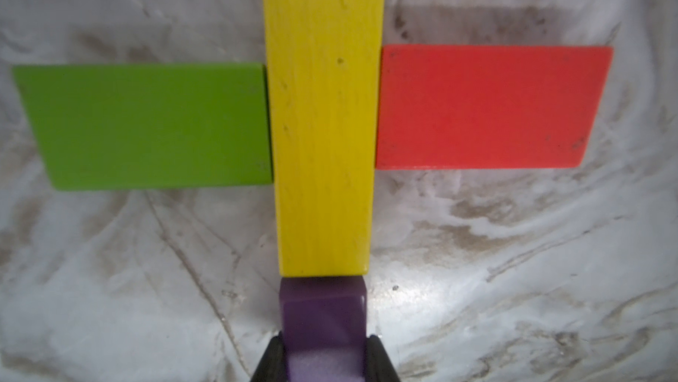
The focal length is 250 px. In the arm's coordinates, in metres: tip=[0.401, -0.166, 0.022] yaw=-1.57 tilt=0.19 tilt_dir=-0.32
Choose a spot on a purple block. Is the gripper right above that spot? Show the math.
Purple block: pixel (323, 361)
Where the gripper would land: (325, 348)
Gap right in the picture ~ -0.001 m
Gap up in the picture ~ 0.001 m
Picture right, in the arm's axes = (cos(yaw), sin(yaw)) = (cos(-1.57), sin(-1.57)) = (0.001, -1.000)
Picture up, in the arm's axes = (-sin(yaw), cos(yaw)) = (1.000, 0.001)
Move = gap right * picture right + gap up * picture up = -0.001 * (0.001, -1.000) + 0.001 * (1.000, 0.001) = (0.001, 0.001) m
Target = tip + move = (0.401, -0.166) + (0.001, 0.001) = (0.402, -0.165) m
Distance to move = sqrt(0.001**2 + 0.001**2) = 0.001 m
Lined up (within 0.02 m)? 0.001 < 0.02, so yes
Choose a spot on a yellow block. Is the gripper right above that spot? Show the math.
Yellow block: pixel (323, 129)
Where the gripper would land: (325, 348)
Gap right in the picture ~ -0.001 m
Gap up in the picture ~ 0.075 m
Picture right, in the arm's axes = (cos(yaw), sin(yaw)) = (cos(-1.57), sin(-1.57)) = (0.001, -1.000)
Picture up, in the arm's axes = (-sin(yaw), cos(yaw)) = (1.000, 0.001)
Move = gap right * picture right + gap up * picture up = -0.001 * (0.001, -1.000) + 0.075 * (1.000, 0.001) = (0.075, 0.001) m
Target = tip + move = (0.401, -0.166) + (0.075, 0.001) = (0.476, -0.165) m
Distance to move = sqrt(0.075**2 + 0.001**2) = 0.075 m
Lined up (within 0.02 m)? 0.075 >= 0.02, so no
